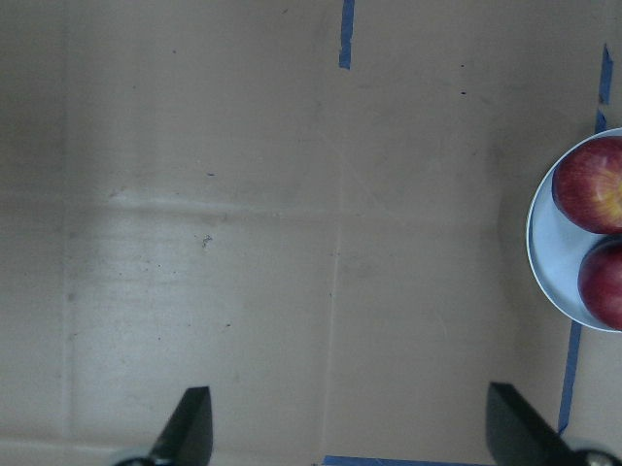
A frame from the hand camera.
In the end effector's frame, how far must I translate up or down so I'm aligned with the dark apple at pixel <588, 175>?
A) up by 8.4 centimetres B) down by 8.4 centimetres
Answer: A
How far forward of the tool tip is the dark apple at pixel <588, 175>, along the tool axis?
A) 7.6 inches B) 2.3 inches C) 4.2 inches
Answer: A
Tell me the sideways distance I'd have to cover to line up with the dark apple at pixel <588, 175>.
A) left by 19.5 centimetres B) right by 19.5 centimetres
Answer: B
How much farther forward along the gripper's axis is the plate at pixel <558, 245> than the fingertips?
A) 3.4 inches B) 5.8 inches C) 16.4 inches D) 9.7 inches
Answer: D
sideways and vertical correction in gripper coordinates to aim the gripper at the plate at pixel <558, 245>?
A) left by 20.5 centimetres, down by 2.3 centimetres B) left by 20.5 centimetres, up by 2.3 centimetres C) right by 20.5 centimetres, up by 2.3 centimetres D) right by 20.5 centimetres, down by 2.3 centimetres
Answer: C
